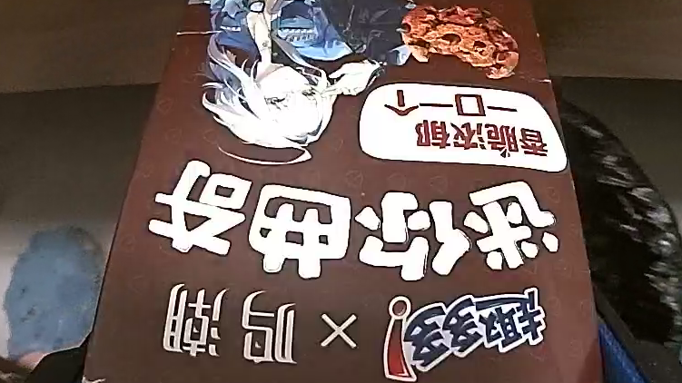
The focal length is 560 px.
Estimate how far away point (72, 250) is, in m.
0.482
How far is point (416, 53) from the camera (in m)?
0.124
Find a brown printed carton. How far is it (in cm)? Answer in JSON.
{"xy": [350, 224], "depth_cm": 9.8}
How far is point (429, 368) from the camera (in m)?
0.083
